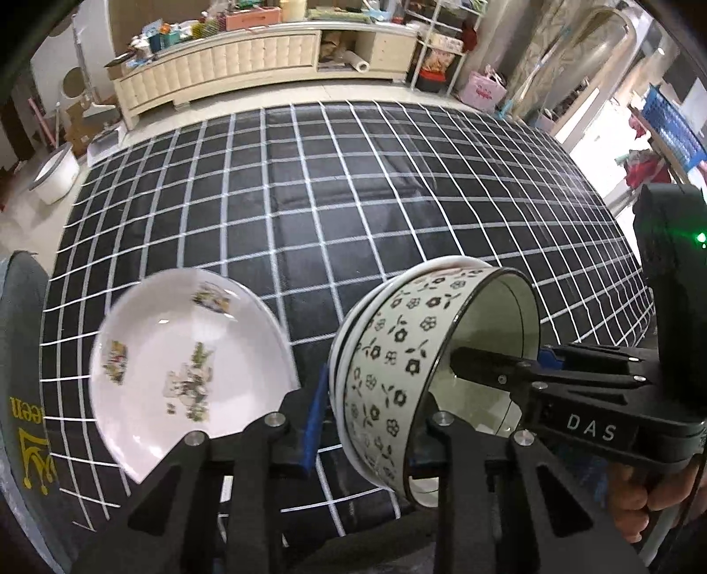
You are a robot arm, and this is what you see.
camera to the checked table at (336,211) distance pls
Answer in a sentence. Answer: Looking through the camera, the checked table at (336,211) is about 28.4 centimeters away.
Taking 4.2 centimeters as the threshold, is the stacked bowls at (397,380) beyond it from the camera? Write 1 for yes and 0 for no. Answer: 1
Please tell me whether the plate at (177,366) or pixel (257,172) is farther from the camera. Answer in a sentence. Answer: Between pixel (257,172) and the plate at (177,366), the one that lies farther from the camera is pixel (257,172).
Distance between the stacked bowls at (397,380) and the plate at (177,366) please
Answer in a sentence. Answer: Between the stacked bowls at (397,380) and the plate at (177,366), the distance is 18.7 centimeters.
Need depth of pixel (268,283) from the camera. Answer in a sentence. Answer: The depth of pixel (268,283) is 24.0 centimeters.
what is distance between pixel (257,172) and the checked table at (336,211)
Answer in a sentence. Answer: Pixel (257,172) and the checked table at (336,211) sit about 11.8 centimeters from each other.
